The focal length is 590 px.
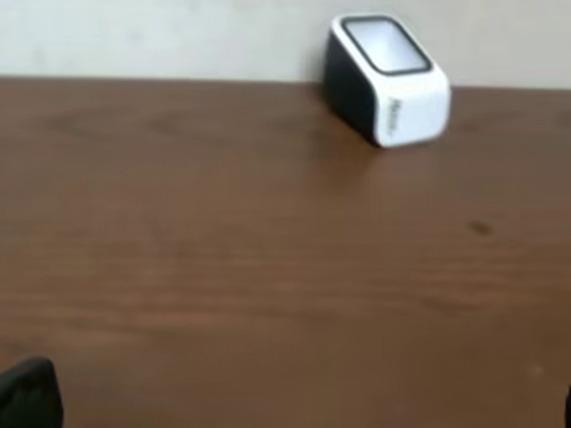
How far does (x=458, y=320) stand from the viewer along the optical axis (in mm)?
368

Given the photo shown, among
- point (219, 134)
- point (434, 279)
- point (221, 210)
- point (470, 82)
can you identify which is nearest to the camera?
point (434, 279)

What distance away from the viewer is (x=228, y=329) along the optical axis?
0.341 metres

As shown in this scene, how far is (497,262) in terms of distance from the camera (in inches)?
16.51

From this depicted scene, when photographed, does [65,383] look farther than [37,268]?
No

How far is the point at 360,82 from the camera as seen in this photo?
0.527m

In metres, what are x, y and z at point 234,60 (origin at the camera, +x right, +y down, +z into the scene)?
(-0.054, -0.163, 0.618)

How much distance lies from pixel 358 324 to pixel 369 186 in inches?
6.27

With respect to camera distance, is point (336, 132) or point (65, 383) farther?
point (336, 132)

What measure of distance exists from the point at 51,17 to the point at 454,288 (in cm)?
44.3

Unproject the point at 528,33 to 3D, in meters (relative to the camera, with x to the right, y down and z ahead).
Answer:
(0.288, -0.214, 0.671)

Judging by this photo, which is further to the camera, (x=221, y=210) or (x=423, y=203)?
(x=423, y=203)

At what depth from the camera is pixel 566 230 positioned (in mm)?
466

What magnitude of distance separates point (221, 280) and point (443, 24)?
430 millimetres

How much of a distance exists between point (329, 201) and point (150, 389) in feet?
0.696

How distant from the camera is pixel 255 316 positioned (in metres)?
0.351

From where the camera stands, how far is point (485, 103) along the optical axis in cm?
65.9

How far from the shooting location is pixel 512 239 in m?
0.445

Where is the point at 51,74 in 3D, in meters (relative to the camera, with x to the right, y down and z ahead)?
(-0.234, -0.140, 0.589)

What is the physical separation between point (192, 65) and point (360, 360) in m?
0.393

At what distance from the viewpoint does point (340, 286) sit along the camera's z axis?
1.251ft

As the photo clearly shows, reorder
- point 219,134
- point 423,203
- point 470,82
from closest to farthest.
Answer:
1. point 423,203
2. point 219,134
3. point 470,82

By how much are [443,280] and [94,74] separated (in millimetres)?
408
